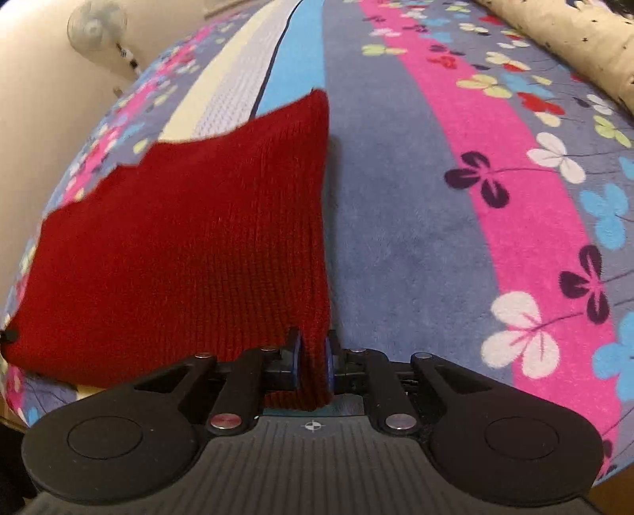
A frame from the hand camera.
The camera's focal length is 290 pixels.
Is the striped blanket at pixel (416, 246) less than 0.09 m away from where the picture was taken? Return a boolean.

false

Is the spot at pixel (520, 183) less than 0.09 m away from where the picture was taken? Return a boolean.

false

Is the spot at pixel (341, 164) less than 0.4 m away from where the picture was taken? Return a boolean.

true

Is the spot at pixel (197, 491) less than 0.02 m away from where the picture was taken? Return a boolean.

false

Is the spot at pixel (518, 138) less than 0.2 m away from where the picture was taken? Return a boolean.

false

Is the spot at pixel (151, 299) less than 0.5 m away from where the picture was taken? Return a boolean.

true

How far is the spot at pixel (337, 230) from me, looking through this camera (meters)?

0.236 m

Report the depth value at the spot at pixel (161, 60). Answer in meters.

0.898 m

